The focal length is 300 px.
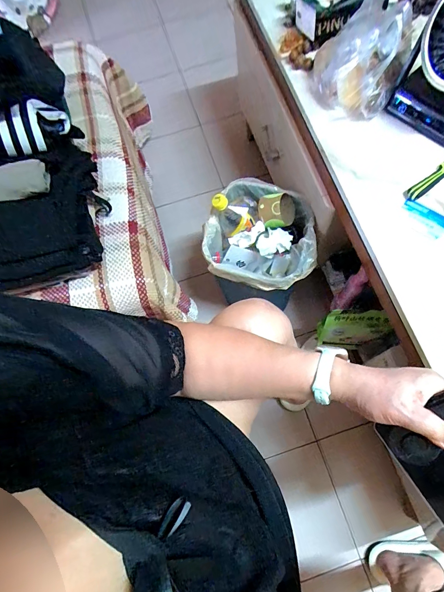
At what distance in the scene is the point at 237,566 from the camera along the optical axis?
0.232 meters

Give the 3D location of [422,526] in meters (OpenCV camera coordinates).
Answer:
(0.515, 0.592, 0.649)

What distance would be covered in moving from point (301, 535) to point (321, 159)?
0.893 m

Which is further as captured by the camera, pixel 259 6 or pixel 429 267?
pixel 259 6

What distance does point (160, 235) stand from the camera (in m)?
0.837

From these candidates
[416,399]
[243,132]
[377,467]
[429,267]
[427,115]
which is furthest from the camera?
[243,132]

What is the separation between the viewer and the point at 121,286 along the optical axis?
0.609 meters

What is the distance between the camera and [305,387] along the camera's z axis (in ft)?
1.052

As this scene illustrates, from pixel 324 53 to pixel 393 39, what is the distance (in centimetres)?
15.2

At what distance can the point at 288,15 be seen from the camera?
0.728m

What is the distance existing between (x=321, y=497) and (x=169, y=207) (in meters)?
1.046

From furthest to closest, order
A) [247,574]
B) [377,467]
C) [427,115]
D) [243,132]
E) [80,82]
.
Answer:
[243,132] > [80,82] > [377,467] > [427,115] > [247,574]

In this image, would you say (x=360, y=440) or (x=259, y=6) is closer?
(x=360, y=440)

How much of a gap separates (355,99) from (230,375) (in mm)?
556

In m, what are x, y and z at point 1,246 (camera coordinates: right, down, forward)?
(-0.342, -0.070, 0.534)

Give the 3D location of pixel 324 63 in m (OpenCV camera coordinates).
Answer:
(0.203, -0.437, 0.628)

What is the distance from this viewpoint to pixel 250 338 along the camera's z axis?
0.364 meters

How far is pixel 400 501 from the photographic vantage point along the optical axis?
660mm

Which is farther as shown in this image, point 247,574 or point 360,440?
point 360,440

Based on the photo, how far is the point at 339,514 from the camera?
27.21 inches

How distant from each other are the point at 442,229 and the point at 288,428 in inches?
23.43

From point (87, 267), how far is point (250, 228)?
14.11 inches

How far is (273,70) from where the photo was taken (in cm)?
81.1
